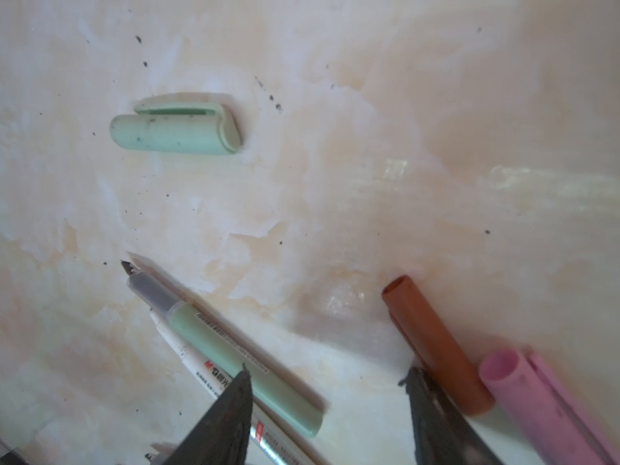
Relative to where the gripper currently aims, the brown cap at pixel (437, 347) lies 0.034 metres to the right and 0.019 metres up.
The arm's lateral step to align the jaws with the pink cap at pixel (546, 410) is 0.062 metres to the right.
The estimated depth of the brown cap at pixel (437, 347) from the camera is 0.084 metres.
